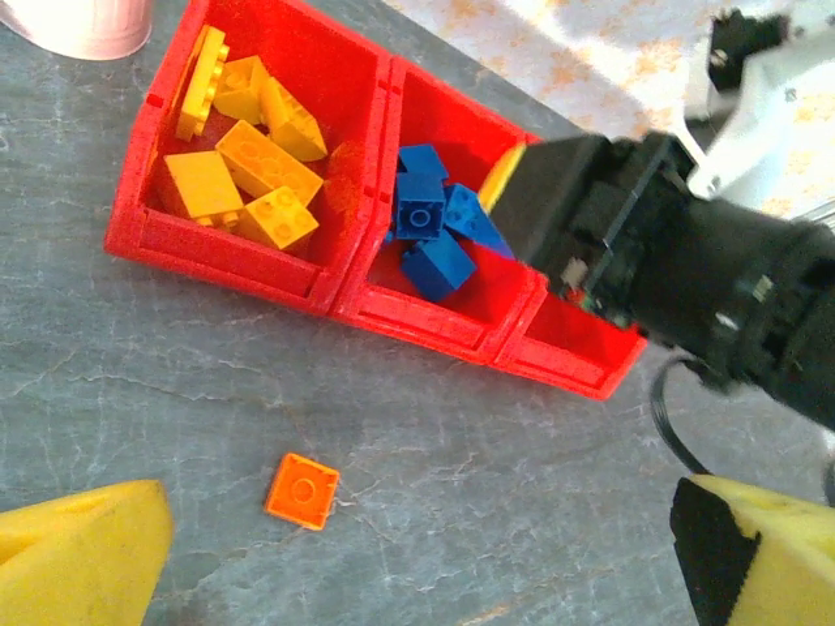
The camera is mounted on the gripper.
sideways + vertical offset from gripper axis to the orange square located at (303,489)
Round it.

The gripper should go 6 centimeters left and 13 centimeters down.

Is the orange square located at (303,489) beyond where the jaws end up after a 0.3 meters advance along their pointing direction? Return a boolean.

false

